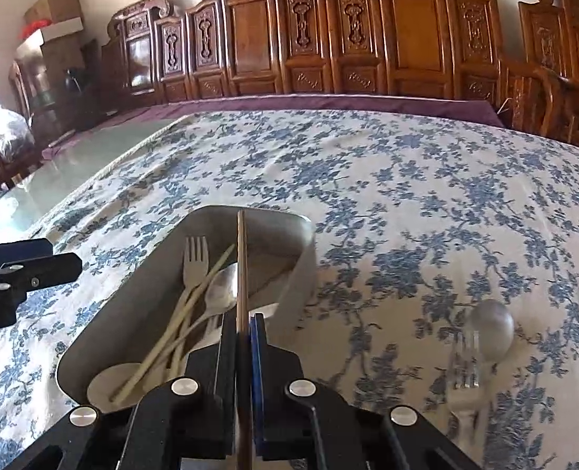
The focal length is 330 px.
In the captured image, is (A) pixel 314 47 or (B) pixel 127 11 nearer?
(A) pixel 314 47

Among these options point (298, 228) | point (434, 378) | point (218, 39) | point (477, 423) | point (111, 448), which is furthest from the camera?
point (218, 39)

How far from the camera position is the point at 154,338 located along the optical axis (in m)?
0.239

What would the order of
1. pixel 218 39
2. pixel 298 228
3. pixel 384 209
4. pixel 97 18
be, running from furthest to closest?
1. pixel 97 18
2. pixel 218 39
3. pixel 384 209
4. pixel 298 228

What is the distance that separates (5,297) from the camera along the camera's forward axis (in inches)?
3.78

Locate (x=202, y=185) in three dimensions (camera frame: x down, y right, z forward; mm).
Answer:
(-70, -120, 440)

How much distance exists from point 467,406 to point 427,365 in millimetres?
44

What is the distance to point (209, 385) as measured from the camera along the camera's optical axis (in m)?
0.080

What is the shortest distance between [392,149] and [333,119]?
0.175 m

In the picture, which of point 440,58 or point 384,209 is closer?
point 384,209

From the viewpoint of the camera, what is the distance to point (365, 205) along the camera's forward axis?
0.360 meters

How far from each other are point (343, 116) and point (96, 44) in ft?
6.181

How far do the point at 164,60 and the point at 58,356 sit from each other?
65.10 inches

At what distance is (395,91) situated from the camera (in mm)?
1125

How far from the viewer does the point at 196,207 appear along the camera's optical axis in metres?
0.403

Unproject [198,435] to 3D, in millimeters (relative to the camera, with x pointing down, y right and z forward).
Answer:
(47, -20, 63)

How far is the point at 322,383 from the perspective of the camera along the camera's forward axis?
0.203 meters

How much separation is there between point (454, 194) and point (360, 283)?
19.6cm

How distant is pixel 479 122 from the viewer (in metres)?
0.840

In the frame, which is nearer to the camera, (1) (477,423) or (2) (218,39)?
(1) (477,423)

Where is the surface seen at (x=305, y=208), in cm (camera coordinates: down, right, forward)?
(-3.0, 1.8, 37.0)

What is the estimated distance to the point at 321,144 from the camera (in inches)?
19.99

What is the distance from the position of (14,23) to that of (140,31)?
1.056 meters
